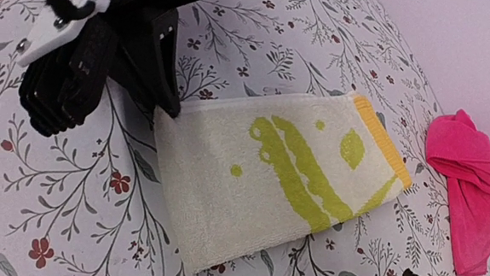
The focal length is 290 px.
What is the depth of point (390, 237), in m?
0.283
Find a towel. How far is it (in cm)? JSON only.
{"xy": [269, 170], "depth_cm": 22.9}
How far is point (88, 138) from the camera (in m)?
0.177
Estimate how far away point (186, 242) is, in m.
0.181
